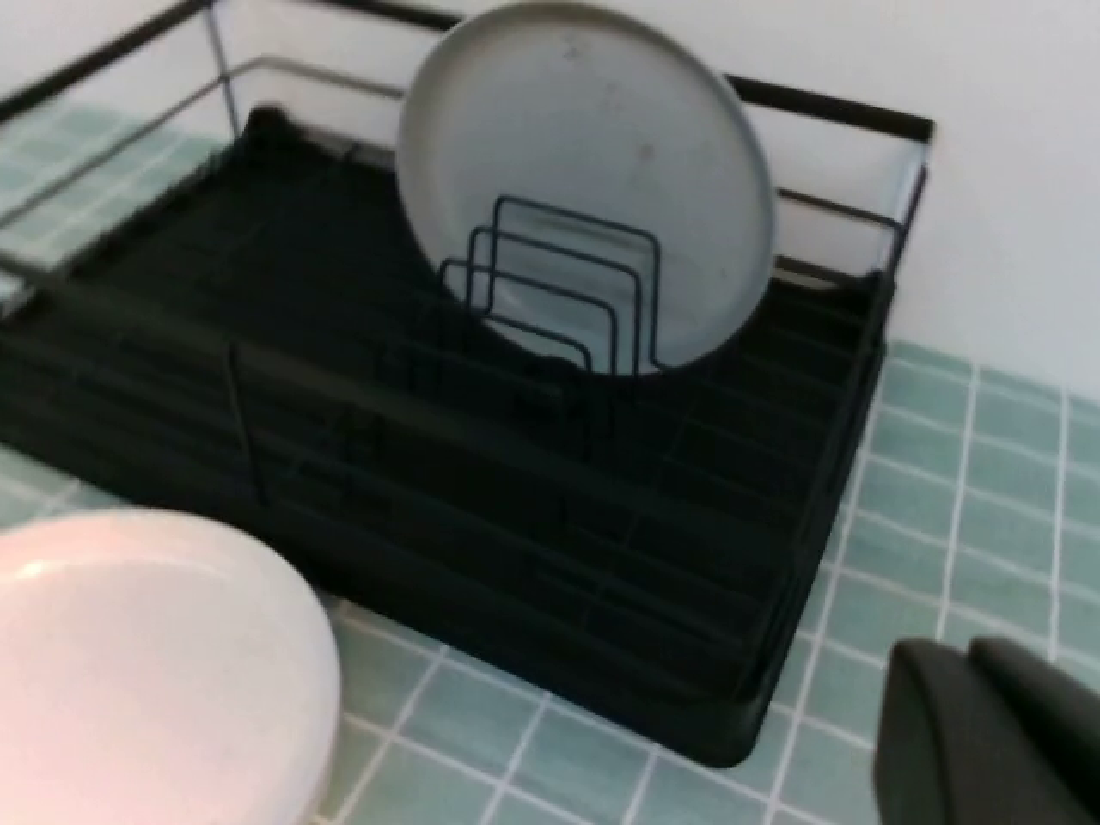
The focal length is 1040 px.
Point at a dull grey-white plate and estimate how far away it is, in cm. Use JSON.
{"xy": [586, 172], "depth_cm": 51.8}
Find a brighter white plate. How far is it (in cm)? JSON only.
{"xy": [146, 662], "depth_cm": 38.3}
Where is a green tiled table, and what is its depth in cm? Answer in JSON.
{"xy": [963, 482], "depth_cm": 48.8}
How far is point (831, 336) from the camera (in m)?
0.556
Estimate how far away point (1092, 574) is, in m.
0.457
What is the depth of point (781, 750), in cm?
38.9
